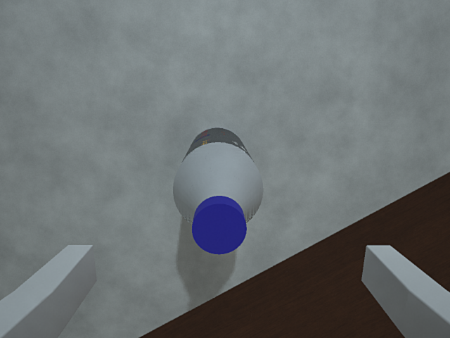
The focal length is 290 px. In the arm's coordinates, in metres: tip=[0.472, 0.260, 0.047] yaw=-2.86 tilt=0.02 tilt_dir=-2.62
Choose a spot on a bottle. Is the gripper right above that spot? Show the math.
Bottle: at (219, 179)
Spot straight below the gripper: (226, 222)
Error right in the picture ~ -0.004 m
Error up in the picture ~ 0.015 m
Picture right, in the arm's axes = (cos(yaw), sin(yaw)) = (cos(-2.86), sin(-2.86)) = (-0.961, -0.278)
Picture up, in the arm's axes = (-sin(yaw), cos(yaw)) = (0.278, -0.961)
Move = error right * picture right + error up * picture up = -0.004 * (-0.961, -0.278) + 0.015 * (0.278, -0.961) = (0.008, -0.013) m
New position = tip + move = (0.472, 0.260) + (0.008, -0.013) = (0.480, 0.247) m
Distance to move = sqrt(0.008**2 + (-0.013)**2) = 0.015 m
Lined up (within 0.02 m)? 0.015 < 0.02, so yes
